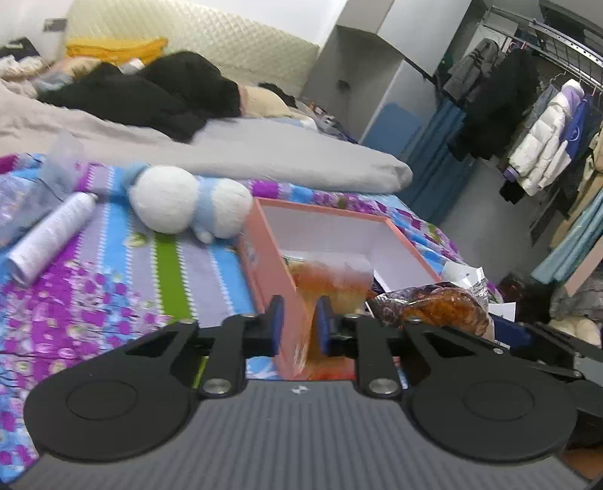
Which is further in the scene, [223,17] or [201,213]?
[223,17]

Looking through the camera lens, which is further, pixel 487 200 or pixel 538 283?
pixel 487 200

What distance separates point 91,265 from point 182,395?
427 mm

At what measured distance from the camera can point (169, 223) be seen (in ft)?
1.470

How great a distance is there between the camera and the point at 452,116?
2138 millimetres

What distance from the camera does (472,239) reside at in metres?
2.233

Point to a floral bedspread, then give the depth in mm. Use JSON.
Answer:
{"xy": [112, 287], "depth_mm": 349}

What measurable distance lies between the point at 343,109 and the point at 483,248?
1734mm

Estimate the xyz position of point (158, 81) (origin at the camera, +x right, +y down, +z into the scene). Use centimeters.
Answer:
(-45.6, -49.8, 72.0)

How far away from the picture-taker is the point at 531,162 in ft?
3.336

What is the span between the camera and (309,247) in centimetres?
61.3

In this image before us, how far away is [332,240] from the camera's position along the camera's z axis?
62.6cm

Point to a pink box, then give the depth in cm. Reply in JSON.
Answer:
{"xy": [263, 249], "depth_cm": 42.9}

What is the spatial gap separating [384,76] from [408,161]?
3.141 feet

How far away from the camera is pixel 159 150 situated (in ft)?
1.951

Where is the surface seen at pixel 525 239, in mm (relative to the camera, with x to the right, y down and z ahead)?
(1844, 27, 1780)

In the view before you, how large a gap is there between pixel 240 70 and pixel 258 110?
0.791 m

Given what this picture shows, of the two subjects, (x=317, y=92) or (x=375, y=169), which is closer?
(x=375, y=169)

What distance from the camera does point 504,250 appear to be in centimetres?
195.1
